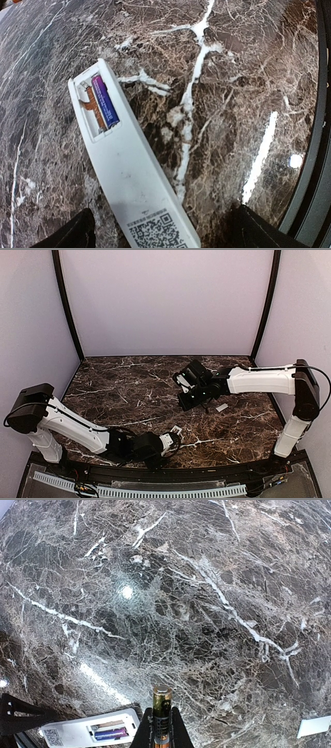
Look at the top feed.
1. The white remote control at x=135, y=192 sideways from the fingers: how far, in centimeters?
1.6 cm to the left.
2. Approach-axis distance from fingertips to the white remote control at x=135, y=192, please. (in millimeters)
6 mm.
